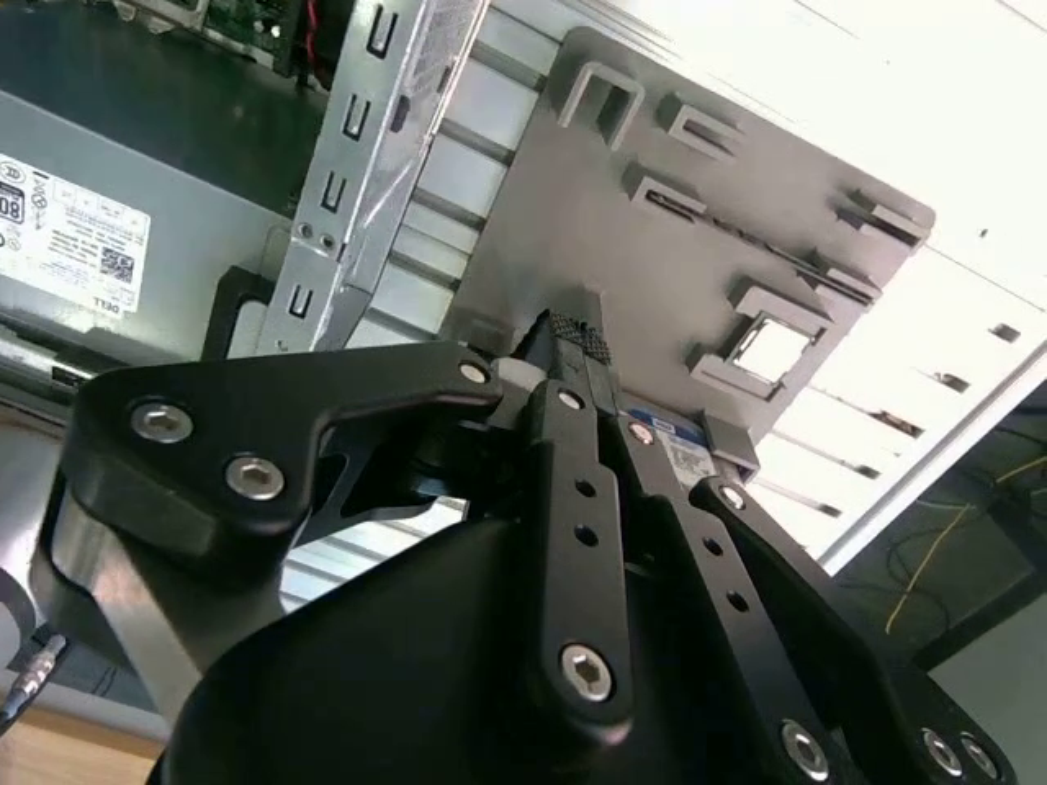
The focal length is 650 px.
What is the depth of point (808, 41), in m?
0.307
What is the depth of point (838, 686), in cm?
9.5
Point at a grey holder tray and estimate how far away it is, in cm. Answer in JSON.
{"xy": [648, 195], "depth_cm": 32.2}
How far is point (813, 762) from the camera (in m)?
0.066
